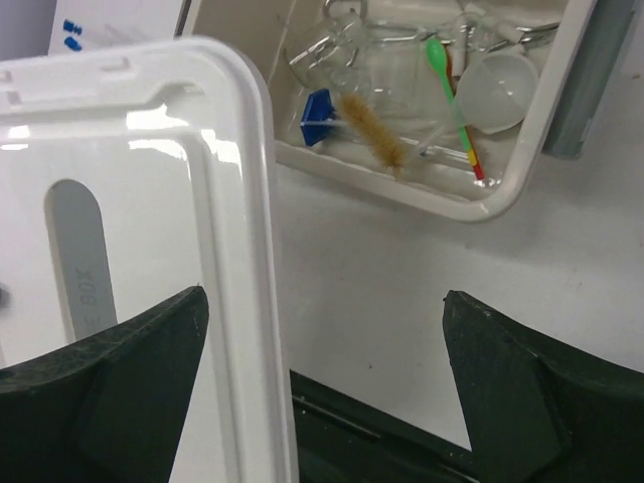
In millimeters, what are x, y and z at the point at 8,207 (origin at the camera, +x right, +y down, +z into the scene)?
(-177, -19, 249)

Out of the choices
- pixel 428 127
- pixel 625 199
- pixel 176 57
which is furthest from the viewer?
pixel 428 127

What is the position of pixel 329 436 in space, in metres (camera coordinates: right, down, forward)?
(0.008, 0.201, 0.448)

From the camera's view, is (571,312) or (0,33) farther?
(0,33)

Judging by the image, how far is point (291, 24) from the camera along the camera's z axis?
0.455 m

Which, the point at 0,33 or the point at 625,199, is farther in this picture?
the point at 0,33

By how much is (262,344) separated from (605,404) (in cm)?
17.0

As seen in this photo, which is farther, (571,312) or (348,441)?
(348,441)

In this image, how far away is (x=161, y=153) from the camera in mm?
206

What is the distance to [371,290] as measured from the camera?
432 millimetres

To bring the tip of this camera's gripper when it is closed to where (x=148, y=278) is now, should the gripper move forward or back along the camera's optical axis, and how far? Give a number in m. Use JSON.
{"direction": "forward", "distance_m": 0.076}

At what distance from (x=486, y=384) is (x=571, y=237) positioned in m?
0.298

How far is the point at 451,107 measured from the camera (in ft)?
1.310

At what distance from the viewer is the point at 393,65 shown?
42.8cm

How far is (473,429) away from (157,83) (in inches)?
7.28

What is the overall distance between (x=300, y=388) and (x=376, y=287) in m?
0.142

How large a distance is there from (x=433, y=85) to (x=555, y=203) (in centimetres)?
15.6

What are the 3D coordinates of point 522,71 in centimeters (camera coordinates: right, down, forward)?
(17.3, -14.6, 36.8)

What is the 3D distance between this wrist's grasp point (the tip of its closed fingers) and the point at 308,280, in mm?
318

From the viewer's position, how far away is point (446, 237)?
0.400 metres

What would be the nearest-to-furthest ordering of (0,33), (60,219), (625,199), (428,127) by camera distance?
(60,219) → (625,199) → (428,127) → (0,33)

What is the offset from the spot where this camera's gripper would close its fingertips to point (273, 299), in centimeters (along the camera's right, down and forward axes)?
(-2.4, 1.0, 6.4)

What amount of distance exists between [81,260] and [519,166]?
0.247 m

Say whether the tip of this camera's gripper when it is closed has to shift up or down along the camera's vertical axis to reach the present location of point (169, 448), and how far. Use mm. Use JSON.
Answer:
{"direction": "down", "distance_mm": 37}

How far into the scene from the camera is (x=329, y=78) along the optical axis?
46.1 centimetres

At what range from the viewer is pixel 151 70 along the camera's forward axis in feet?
0.643

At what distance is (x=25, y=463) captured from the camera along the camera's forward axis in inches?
2.45
